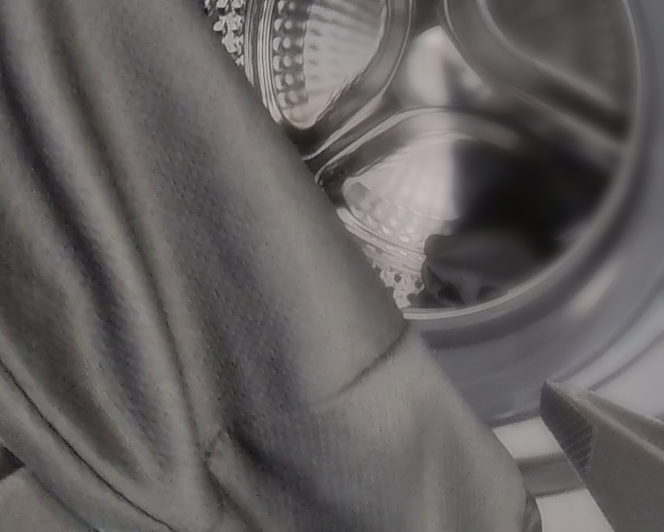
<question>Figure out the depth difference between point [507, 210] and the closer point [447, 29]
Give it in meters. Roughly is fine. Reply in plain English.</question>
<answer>Roughly 0.09 m.</answer>
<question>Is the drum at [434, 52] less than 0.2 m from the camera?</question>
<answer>no</answer>
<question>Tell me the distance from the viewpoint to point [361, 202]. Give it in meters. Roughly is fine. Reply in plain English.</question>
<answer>0.52 m.</answer>
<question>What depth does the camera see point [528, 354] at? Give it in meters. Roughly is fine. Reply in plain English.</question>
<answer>About 0.17 m from the camera.</answer>
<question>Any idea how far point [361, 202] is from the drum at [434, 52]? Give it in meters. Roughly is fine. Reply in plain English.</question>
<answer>Looks like 0.21 m.</answer>
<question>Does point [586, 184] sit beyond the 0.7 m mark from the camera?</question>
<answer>no</answer>
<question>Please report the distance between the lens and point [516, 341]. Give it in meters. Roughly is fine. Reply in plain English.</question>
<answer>I'd estimate 0.20 m.</answer>
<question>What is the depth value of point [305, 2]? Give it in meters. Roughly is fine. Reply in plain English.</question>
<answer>Maybe 0.43 m.</answer>
